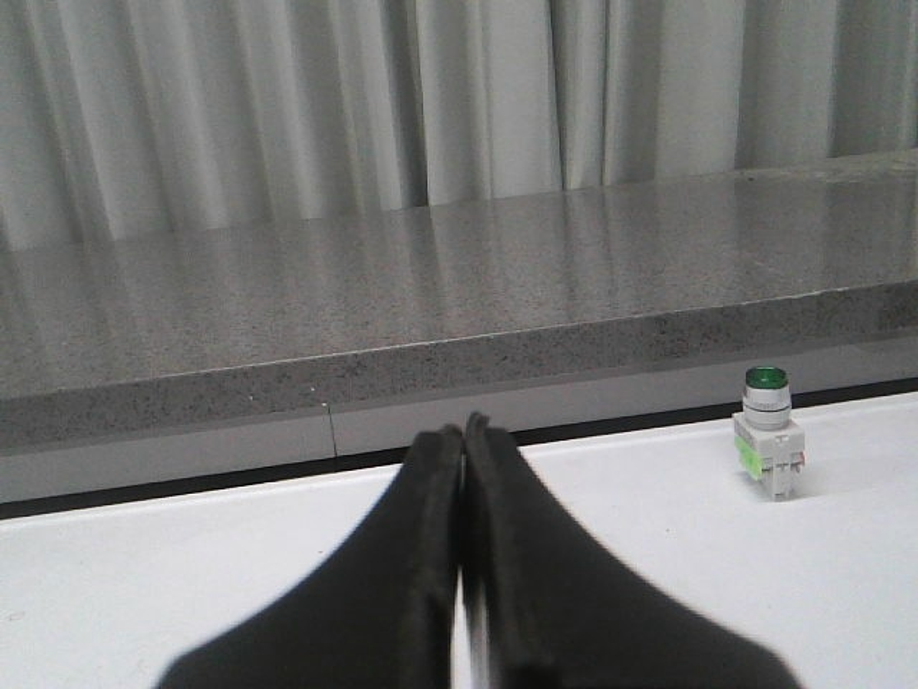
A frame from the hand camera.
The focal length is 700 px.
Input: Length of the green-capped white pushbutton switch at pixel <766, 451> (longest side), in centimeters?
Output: 8.6 cm
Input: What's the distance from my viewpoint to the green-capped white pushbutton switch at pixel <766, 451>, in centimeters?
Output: 43.8 cm
